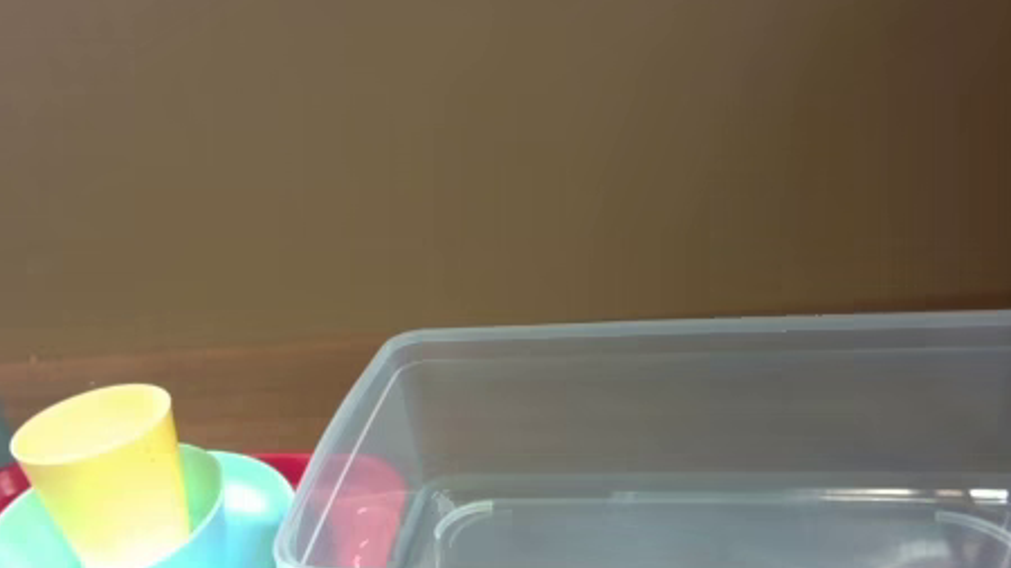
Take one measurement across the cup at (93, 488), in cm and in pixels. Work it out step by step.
Actual span ≈ 6.5 cm
Endpoints: (48, 511), (177, 447)
Span in pixels = √((177 − 48)² + (511 − 447)²) = 144 px
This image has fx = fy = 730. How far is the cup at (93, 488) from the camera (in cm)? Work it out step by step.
Distance from the camera = focal length × actual span / span in pixels = 730 × 6.5 / 144 = 33.0 cm
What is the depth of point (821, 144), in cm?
52.3
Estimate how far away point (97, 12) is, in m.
0.551
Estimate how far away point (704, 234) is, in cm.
56.5
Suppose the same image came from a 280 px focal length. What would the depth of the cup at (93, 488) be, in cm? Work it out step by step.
Distance from the camera = focal length × actual span / span in pixels = 280 × 6.5 / 144 = 12.6 cm
